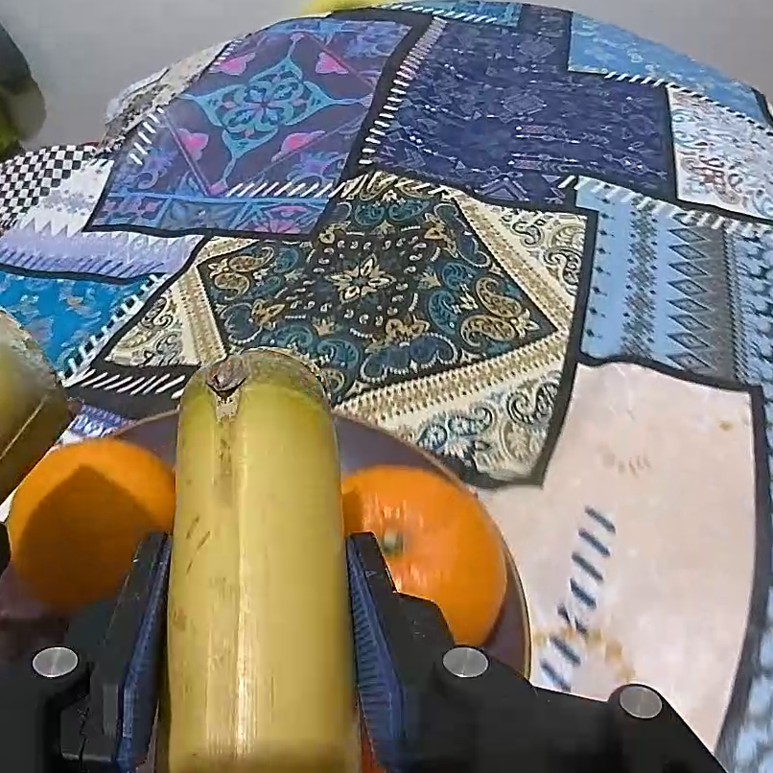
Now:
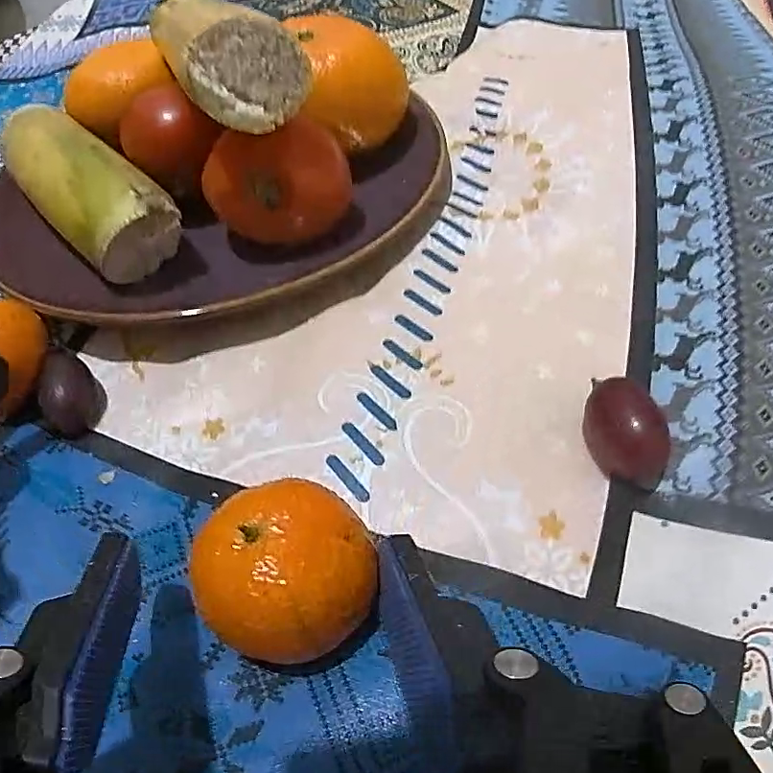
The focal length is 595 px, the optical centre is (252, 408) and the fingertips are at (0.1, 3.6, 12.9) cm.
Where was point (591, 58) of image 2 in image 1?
[710, 461]
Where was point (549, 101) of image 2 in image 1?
[658, 577]
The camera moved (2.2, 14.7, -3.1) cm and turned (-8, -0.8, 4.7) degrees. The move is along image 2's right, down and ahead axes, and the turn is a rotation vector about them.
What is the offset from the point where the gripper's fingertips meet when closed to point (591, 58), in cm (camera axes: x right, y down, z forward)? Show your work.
Match in image 1: (710, 461)
Lens distortion: too large to triangulate
Depth by eye ≈ 20.4 cm
Right of the camera ≈ 15.5 cm
Down from the camera ≈ -16.1 cm
Offset = (right, down, depth) − fingertips = (15.5, -16.1, 20.4) − (0.1, 3.6, 12.9) = (15.4, -19.7, 7.5) cm
Would the fingertips close on that exact spot? no
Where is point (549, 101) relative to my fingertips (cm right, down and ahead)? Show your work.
Match in image 1: (658, 577)
Lens distortion: too large to triangulate
Depth by eye ≈ 19.6 cm
Right of the camera ≈ 12.1 cm
Down from the camera ≈ -12.5 cm
Offset = (right, down, depth) − fingertips = (12.1, -12.5, 19.6) − (0.1, 3.6, 12.9) = (12.0, -16.1, 6.7) cm
Would the fingertips close on that exact spot? no
